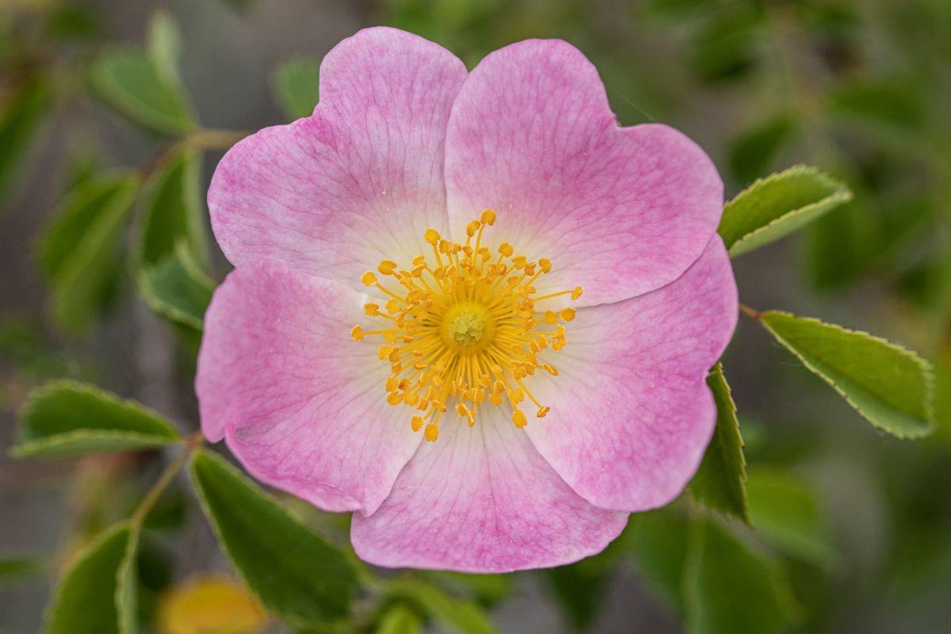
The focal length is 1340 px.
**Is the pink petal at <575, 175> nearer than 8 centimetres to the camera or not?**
no

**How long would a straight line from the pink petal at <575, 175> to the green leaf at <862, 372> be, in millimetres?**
roughly 29 millimetres

